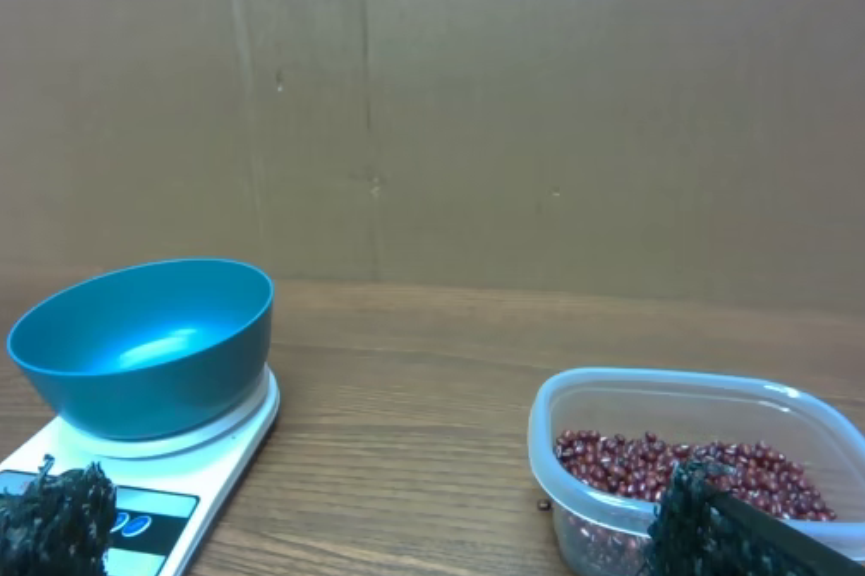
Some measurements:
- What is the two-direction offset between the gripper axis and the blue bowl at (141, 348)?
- left 0.198 meters and down 0.148 meters
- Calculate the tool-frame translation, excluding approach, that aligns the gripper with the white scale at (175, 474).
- left 0.132 meters and down 0.169 meters
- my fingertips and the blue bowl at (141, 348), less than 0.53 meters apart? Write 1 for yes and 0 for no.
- 1
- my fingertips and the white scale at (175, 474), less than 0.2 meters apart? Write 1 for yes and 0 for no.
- 0
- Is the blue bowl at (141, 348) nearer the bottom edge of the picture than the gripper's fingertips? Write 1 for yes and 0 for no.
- 0
